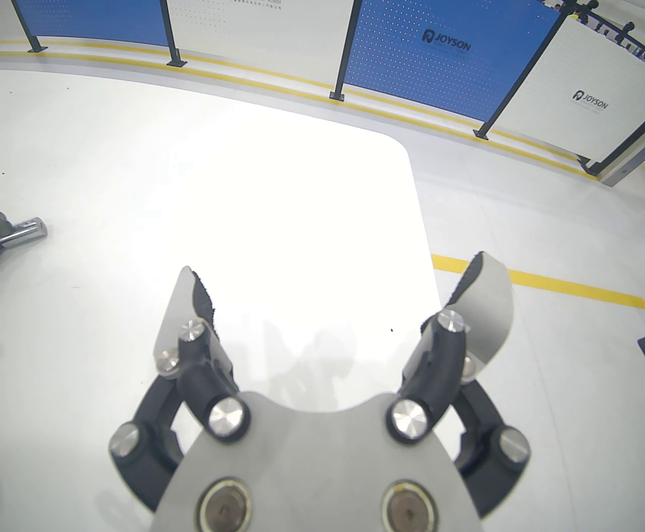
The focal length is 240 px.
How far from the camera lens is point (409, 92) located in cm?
222.9

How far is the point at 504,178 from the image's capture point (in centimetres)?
195.4

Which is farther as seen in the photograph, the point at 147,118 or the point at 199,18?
the point at 199,18

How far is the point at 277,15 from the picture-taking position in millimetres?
1829

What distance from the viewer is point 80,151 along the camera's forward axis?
11.04 inches

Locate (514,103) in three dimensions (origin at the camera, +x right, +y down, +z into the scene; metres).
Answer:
(1.819, -1.422, 2.129)

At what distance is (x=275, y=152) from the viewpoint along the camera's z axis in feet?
1.132

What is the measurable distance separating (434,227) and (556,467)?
123.6 cm

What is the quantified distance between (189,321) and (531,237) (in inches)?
84.11

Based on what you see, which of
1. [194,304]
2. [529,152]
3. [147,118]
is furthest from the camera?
[529,152]

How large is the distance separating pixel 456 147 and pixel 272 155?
7.618 feet

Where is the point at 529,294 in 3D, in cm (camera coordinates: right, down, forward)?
(118.8, 22.4, 131.7)

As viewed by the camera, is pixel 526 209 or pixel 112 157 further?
pixel 526 209

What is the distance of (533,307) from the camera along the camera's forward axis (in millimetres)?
1270

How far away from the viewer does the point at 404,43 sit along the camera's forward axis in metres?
1.923

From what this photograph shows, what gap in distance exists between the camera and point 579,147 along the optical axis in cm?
229.7

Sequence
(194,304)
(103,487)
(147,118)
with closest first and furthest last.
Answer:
(194,304)
(103,487)
(147,118)

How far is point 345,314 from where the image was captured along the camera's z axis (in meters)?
0.229

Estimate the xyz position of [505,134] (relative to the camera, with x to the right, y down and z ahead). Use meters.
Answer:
(1.926, -1.250, 2.398)

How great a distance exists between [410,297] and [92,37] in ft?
11.567

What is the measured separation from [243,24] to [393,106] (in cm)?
150.1

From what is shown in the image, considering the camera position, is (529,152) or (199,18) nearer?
(199,18)

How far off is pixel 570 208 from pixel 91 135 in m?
2.909
